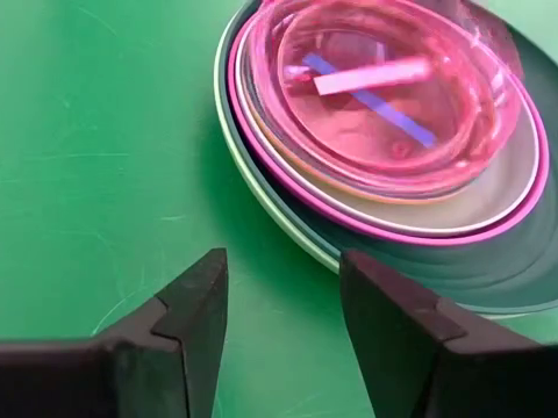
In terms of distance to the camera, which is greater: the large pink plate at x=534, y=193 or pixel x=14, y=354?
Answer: large pink plate at x=534, y=193
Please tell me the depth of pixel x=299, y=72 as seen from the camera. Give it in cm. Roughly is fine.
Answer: 23
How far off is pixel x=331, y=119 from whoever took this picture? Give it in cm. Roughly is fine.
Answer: 22
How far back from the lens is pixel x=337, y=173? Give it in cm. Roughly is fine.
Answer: 19
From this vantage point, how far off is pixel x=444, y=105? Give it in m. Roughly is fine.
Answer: 0.24
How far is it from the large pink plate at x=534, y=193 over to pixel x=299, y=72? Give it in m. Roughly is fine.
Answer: 0.14
